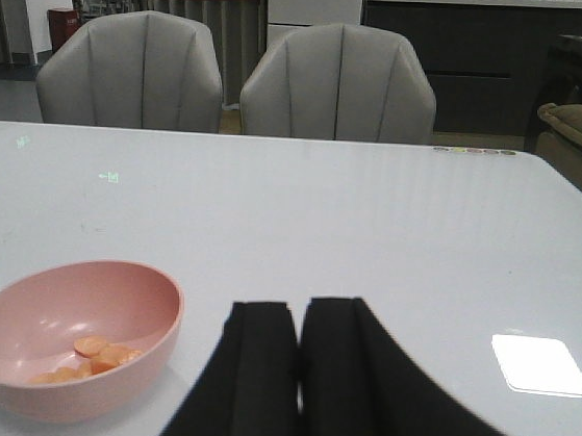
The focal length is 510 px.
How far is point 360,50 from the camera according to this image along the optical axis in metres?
1.21

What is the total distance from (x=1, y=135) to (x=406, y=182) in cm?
68.0

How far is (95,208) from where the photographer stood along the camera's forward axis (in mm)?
622

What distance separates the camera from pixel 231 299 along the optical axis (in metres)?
0.46

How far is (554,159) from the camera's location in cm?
138.3

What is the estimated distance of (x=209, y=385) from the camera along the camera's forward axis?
8.3cm

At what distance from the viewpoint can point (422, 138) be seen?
114.1 centimetres

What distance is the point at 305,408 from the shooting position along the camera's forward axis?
8.7cm

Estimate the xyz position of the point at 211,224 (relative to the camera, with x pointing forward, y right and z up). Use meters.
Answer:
(0.592, -0.092, -0.007)

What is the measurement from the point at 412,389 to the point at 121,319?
1.180ft

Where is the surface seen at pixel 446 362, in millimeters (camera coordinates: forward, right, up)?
(391, 117, -109)

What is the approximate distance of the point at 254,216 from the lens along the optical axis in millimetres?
611

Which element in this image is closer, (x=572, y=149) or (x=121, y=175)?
(x=121, y=175)

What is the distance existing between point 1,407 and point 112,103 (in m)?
1.10

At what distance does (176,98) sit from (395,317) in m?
0.99

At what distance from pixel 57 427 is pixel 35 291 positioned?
10.5 cm

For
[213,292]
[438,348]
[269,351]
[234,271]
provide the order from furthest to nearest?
[234,271] > [213,292] > [438,348] > [269,351]

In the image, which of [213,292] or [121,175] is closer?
[213,292]

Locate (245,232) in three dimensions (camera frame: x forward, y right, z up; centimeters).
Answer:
(57.5, -5.2, -1.6)

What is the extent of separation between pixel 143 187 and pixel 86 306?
305 millimetres

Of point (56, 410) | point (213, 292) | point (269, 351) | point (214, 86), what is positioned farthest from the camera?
point (214, 86)

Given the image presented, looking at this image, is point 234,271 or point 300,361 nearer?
point 300,361

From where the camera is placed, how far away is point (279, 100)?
1207 mm
